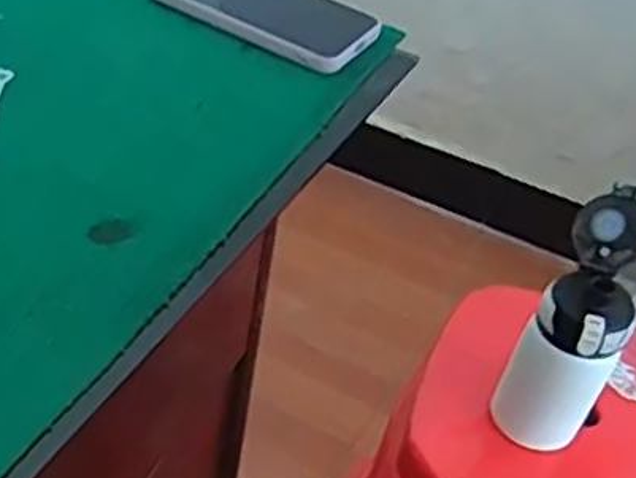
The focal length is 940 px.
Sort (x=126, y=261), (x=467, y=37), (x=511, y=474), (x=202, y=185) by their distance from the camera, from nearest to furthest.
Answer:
(x=126, y=261) < (x=202, y=185) < (x=511, y=474) < (x=467, y=37)

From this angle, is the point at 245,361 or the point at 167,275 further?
the point at 245,361

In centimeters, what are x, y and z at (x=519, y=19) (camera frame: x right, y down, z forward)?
(30.6, -33.4, 154.2)

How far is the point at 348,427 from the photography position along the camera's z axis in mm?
1343

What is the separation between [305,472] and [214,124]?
2.601 feet

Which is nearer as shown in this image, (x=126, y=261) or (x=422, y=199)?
(x=126, y=261)

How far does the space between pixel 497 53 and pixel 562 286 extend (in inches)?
35.64

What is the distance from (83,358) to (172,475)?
46.4 cm

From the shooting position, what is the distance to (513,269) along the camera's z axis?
1607 millimetres

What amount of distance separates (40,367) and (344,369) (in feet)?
3.45

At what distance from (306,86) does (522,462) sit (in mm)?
388

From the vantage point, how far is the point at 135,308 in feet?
1.49

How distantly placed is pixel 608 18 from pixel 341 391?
67.7 cm

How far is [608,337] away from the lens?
0.73 metres

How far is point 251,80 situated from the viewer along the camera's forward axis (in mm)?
615

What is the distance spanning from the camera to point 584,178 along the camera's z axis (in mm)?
1627

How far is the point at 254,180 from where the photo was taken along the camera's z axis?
53.6 cm

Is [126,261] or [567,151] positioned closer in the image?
[126,261]

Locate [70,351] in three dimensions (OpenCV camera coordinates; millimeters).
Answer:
(-116, 53, 428)

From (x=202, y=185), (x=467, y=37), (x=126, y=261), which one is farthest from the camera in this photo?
(x=467, y=37)

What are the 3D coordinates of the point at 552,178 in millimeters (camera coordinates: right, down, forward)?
(389, -97, 1656)

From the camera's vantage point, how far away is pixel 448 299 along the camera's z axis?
1.57 metres

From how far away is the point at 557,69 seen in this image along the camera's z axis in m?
1.55
